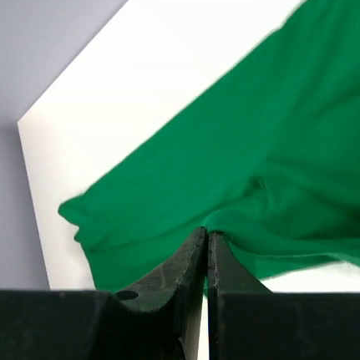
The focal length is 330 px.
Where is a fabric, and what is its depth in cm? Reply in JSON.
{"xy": [312, 162], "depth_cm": 30.6}
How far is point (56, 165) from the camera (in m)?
0.658
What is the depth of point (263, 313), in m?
0.032
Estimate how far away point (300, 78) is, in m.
0.309
